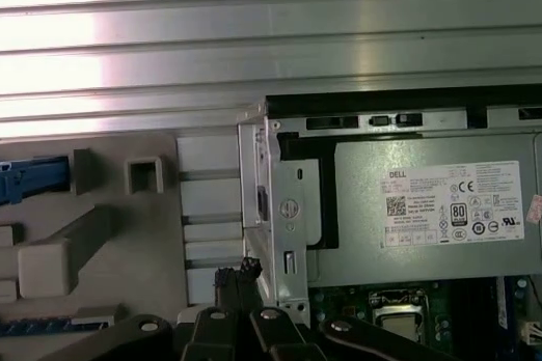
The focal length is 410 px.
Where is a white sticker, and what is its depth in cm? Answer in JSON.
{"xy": [458, 203], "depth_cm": 21.8}
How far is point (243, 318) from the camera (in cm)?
12.2
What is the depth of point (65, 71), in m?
0.373
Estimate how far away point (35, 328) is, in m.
0.341
